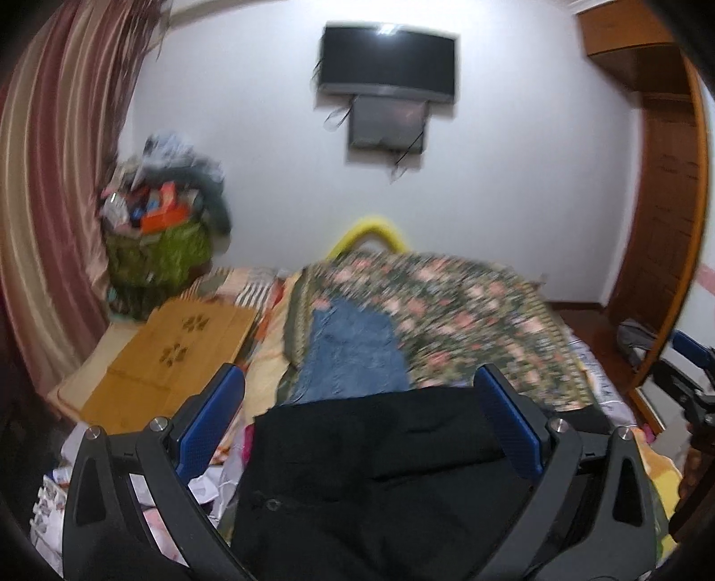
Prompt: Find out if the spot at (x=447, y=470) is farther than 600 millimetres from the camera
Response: nope

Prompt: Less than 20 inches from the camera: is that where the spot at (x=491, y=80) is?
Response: nope

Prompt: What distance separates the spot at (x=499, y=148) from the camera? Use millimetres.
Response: 1312 millimetres

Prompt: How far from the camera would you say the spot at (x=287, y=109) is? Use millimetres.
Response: 1241 millimetres

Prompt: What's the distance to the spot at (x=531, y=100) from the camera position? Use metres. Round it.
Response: 1.14 metres

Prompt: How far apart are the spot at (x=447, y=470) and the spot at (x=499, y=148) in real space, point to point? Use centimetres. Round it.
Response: 165 centimetres

